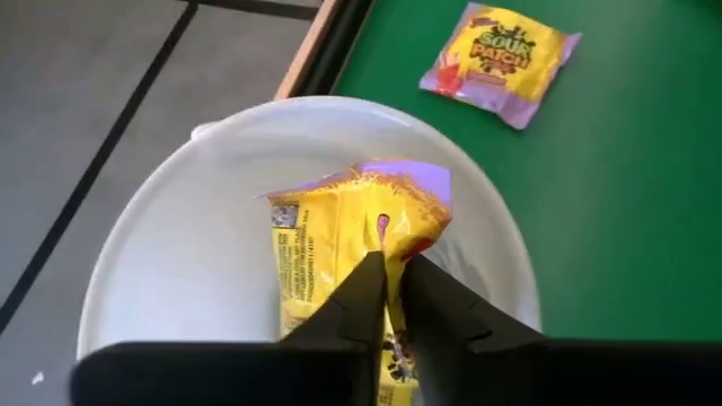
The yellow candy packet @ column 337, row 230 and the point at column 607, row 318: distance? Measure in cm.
16.8 centimeters.
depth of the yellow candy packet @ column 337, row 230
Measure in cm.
10.9 centimeters.
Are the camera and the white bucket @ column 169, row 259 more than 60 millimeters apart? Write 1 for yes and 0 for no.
1
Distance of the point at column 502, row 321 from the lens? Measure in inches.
2.5 inches.
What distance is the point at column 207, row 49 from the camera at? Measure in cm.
156.5 centimeters.
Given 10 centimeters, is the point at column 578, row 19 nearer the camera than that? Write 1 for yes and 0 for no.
0
